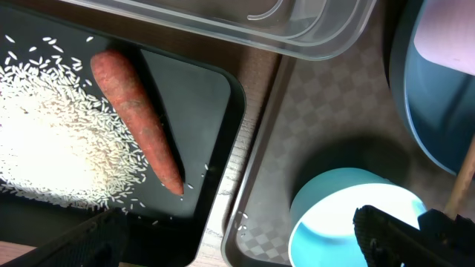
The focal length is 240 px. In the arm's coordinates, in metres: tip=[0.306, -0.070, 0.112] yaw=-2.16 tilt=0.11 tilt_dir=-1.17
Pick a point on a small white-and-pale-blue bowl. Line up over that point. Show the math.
Small white-and-pale-blue bowl: at (346, 188)
Going straight down, the gripper lands at: (230, 128)
Offset right in the picture ≈ 0.086 m
Offset up in the picture ≈ -0.037 m
Picture right, in the arm's axes = (cos(yaw), sin(yaw)) = (cos(-2.16), sin(-2.16)) = (-0.556, -0.831)
Picture up, in the arm's axes = (-sin(yaw), cos(yaw)) = (0.831, -0.556)
Move = offset right × picture right + offset up × picture up = 0.086 × (-0.556, -0.831) + (-0.037) × (0.831, -0.556) = (-0.079, -0.051) m
Target = tip + move = (0.306, -0.070) + (-0.079, -0.051) = (0.227, -0.121) m
Distance to move = √((-0.079)² + (-0.051)²) = 0.094 m
Lined up already (within 0.02 m)? 0.094 ≥ 0.02, so no
